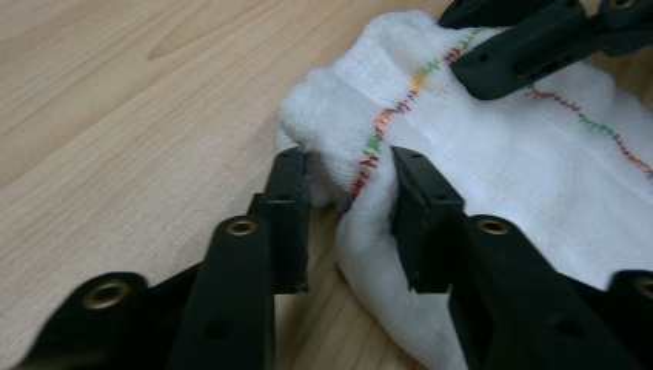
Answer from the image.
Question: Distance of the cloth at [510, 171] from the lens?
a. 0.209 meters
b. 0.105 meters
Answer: b. 0.105 meters

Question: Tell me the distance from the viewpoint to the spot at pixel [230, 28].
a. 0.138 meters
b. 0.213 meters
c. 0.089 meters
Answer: a. 0.138 meters

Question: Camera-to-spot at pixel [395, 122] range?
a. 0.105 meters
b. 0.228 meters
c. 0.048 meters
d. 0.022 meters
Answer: a. 0.105 meters

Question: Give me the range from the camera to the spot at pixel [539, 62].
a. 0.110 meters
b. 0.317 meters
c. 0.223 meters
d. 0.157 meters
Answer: a. 0.110 meters

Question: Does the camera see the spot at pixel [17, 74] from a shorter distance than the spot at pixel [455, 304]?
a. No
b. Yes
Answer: a. No

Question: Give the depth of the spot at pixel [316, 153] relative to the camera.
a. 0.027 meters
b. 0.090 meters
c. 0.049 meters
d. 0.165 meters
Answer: b. 0.090 meters

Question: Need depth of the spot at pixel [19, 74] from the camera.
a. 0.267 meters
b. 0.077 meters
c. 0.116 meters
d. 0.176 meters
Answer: c. 0.116 meters

